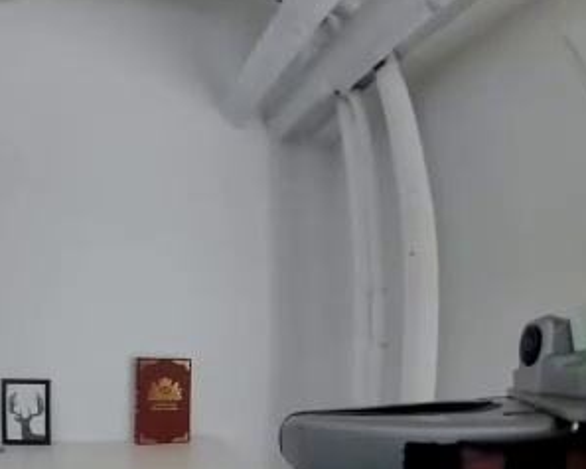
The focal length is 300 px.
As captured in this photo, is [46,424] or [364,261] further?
[364,261]

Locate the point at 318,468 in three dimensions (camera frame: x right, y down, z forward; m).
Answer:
(0.016, 0.084, 0.091)

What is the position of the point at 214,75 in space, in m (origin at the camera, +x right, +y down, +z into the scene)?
(-0.299, -0.711, 1.300)

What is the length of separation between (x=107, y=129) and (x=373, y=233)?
36.80 inches

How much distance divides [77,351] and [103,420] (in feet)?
0.749

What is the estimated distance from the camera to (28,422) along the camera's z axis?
1.575 ft

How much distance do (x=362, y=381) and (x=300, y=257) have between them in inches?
21.33

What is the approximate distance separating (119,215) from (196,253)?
28.2cm

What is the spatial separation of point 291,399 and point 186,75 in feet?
4.470

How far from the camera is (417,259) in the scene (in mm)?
797

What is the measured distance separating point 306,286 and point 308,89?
0.724m

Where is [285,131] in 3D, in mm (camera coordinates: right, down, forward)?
(-21, -428, 1305)

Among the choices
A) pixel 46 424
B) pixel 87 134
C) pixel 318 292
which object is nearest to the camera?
pixel 46 424

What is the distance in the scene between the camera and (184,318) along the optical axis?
87.2cm

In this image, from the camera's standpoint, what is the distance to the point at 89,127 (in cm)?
90.6

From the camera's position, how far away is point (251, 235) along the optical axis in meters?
1.118

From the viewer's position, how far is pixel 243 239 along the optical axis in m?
1.093

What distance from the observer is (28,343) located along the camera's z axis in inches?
22.62

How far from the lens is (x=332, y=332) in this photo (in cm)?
119.5

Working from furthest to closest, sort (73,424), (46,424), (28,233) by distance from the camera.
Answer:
(28,233) → (73,424) → (46,424)

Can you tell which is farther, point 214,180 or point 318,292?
point 318,292

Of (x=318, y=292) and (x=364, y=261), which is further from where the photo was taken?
(x=318, y=292)

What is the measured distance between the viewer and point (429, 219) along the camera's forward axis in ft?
2.733
